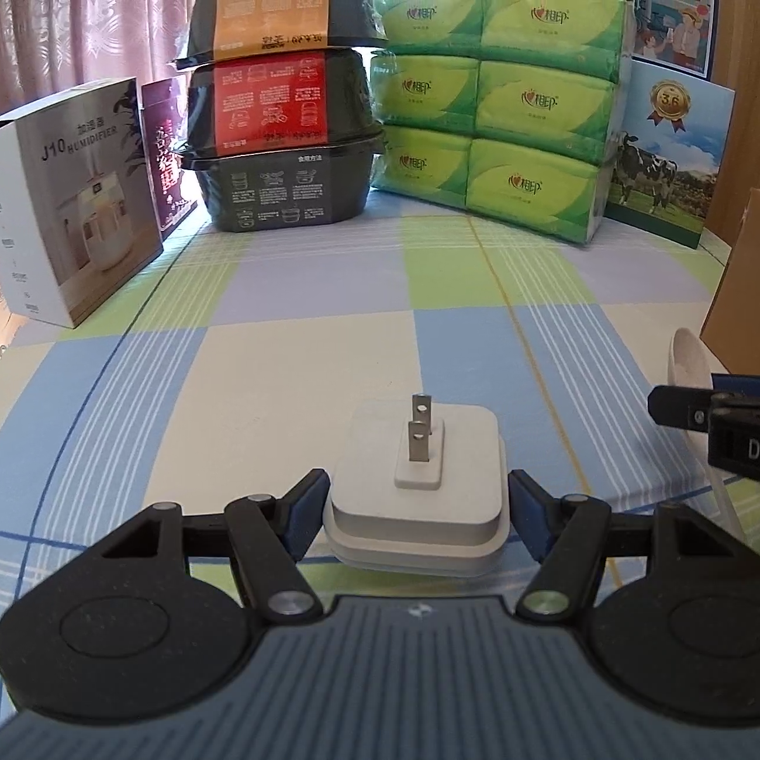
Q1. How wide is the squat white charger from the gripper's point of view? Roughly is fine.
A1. roughly 5 centimeters

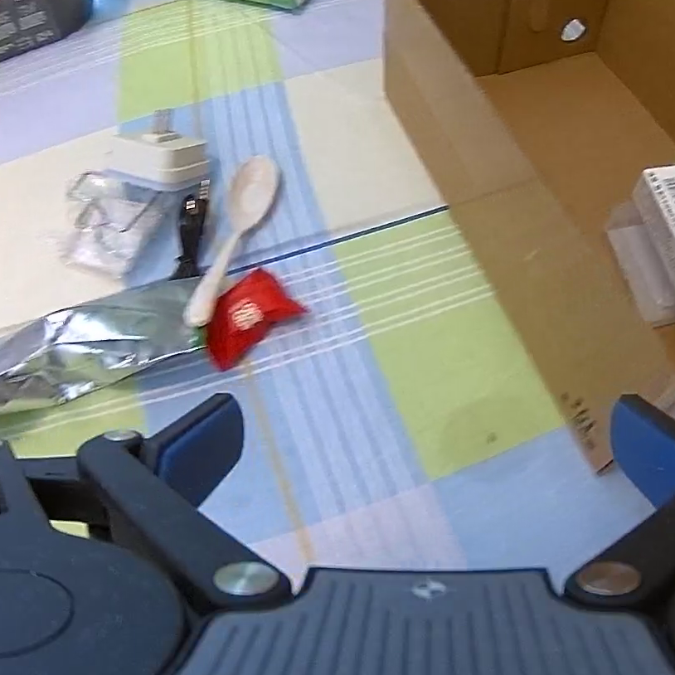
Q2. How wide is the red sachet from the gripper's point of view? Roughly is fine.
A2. roughly 4 centimeters

